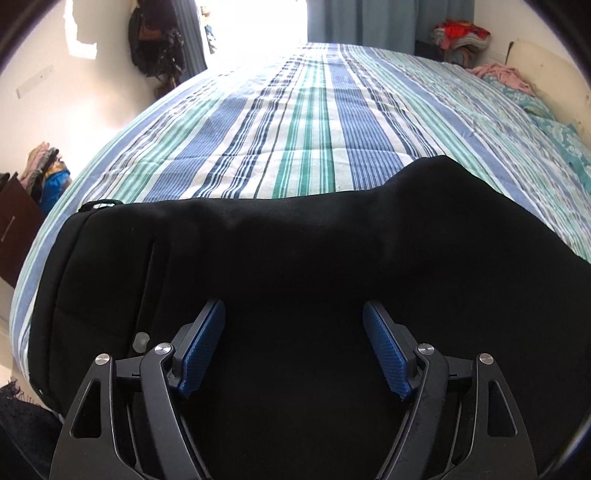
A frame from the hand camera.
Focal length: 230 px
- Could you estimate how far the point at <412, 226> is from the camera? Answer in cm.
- about 12.0 centimetres
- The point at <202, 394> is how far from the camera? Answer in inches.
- about 3.4 inches
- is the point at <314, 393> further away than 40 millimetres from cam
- yes
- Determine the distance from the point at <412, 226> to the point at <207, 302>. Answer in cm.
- about 11.9 centimetres
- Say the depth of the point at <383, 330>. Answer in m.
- about 0.086 metres
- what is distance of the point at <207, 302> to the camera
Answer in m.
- about 0.103 metres
